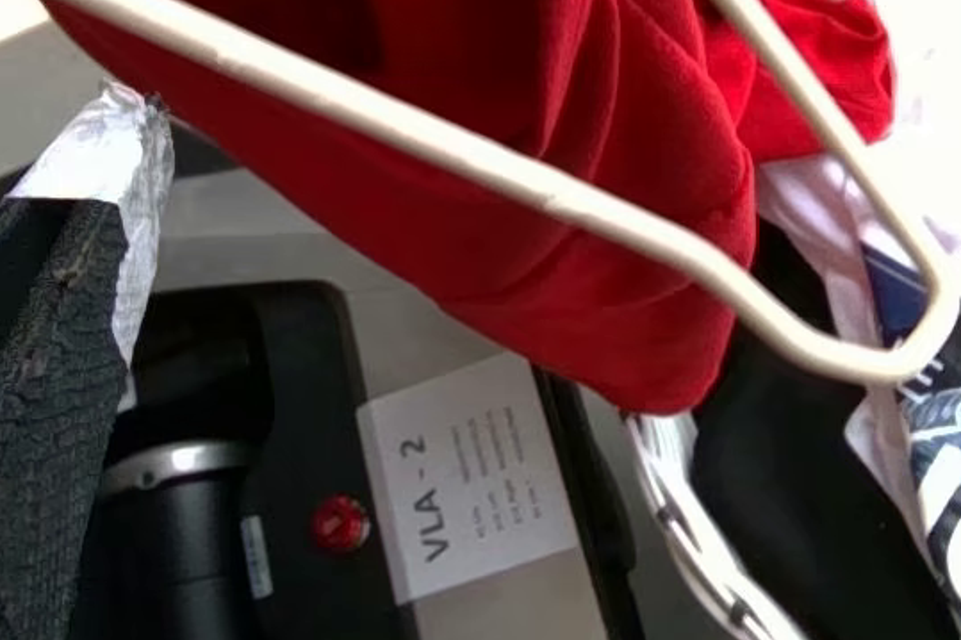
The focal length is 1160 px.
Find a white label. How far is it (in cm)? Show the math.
Position in the image: (475, 516)
Edges: (433, 380), (490, 575)
Apparent size = sqrt((490 - 433)**2 + (575 - 380)**2) = 203 px
True size ~ 10.0 cm
Depth = focal length * true size / apparent size = 1160 * 10.0 / 203 = 57.1 cm
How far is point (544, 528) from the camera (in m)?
0.559
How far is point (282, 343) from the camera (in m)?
0.650
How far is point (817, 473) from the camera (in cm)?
46.4
